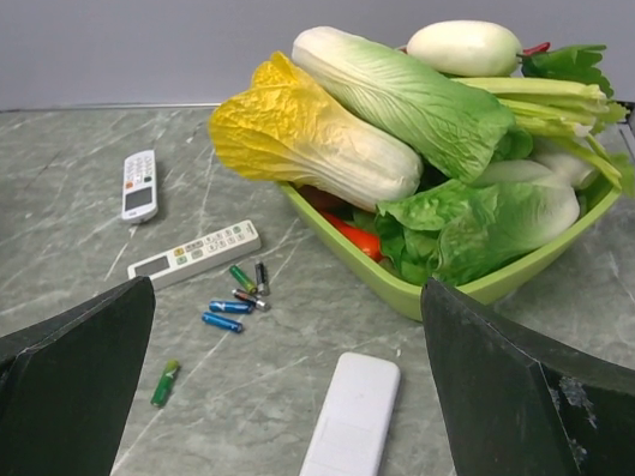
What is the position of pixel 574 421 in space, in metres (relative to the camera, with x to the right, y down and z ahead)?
(0.036, 0.025, 0.066)

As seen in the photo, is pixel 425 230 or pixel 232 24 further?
pixel 232 24

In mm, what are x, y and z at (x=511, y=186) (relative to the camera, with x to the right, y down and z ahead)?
(154, -41, 377)

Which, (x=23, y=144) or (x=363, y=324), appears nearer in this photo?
(x=363, y=324)

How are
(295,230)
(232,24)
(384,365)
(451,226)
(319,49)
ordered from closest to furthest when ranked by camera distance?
(451,226)
(384,365)
(319,49)
(295,230)
(232,24)

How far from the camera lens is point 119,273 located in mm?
541

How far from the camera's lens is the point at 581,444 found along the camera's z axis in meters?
0.064

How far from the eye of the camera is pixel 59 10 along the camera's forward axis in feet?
2.412

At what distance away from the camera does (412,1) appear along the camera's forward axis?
0.634 meters

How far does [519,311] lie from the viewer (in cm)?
44.9

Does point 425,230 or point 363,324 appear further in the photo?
point 363,324

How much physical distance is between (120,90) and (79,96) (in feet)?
0.305

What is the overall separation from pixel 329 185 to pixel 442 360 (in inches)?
13.39

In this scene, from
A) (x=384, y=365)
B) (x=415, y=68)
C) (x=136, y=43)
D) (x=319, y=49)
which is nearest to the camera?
(x=384, y=365)

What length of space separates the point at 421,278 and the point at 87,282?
1.247 feet

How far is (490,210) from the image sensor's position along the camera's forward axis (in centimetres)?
36.5

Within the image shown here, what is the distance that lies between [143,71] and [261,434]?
2.145 feet

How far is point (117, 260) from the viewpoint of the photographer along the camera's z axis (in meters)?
0.558

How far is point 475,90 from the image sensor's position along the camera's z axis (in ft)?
1.395

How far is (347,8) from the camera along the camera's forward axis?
658 mm

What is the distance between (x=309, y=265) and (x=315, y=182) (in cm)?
9.9

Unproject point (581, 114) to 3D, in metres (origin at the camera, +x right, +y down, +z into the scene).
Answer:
(0.227, -0.106, 0.409)

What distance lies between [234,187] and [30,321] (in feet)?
0.941
